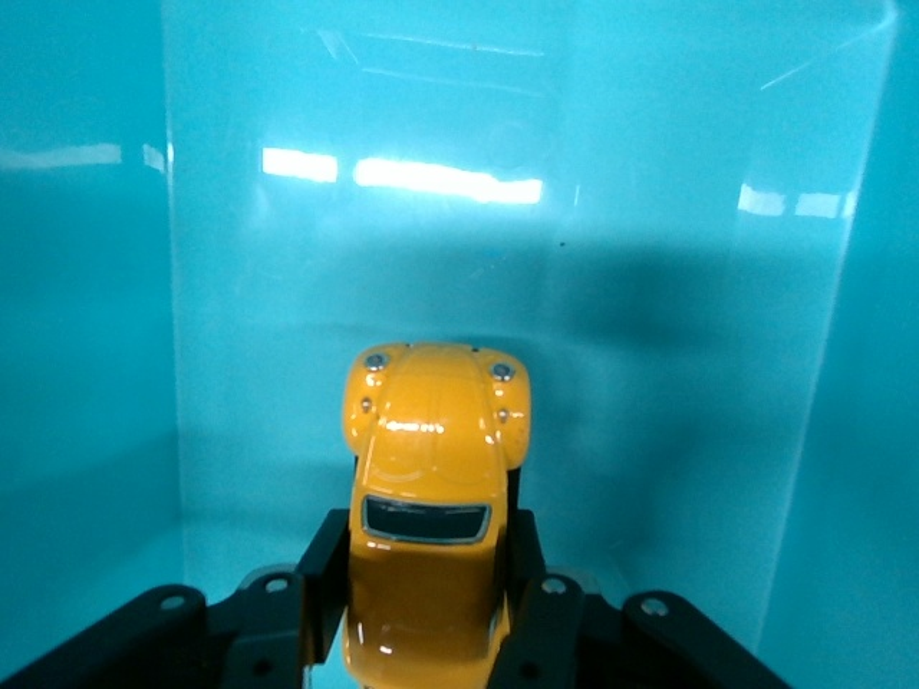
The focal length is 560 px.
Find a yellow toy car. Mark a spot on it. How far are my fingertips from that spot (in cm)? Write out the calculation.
Where the fingertips would meet: at (429, 561), depth ≈ 16.4 cm
Yellow toy car: at (435, 412), depth ≈ 14.1 cm
Forward = object depth − fingertip depth = 14.1 − 16.4 = -2.3 cm
Right of the fingertips ≈ 0.3 cm
Down from the fingertips ≈ -4.7 cm
Distance = √(forward² + right² + down²) = √((-2.3)² + 0.3² + (-4.7)²) = 5.2 cm
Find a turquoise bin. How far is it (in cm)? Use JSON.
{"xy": [170, 412], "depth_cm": 20.0}
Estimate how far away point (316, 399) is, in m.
0.197
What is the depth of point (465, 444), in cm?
13.9
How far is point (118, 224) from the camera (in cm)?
17.0
